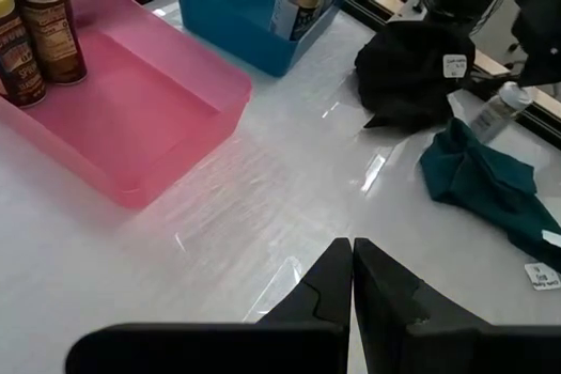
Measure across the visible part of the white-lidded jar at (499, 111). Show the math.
True span ≈ 4.4 cm
Edges: (488, 100), (509, 121)
Span in the image = √((509 - 488)² + (121 - 100)²) = 30 px
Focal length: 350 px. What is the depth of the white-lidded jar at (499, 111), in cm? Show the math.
Depth = focal length · true span / span in the image = 350 · 4.4 / 30 = 51.3 cm
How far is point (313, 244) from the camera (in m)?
0.378
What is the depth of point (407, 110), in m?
0.521
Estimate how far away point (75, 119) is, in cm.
36.2
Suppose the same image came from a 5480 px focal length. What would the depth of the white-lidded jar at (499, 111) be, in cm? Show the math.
Depth = focal length · true span / span in the image = 5480 · 4.4 / 30 = 803.7 cm
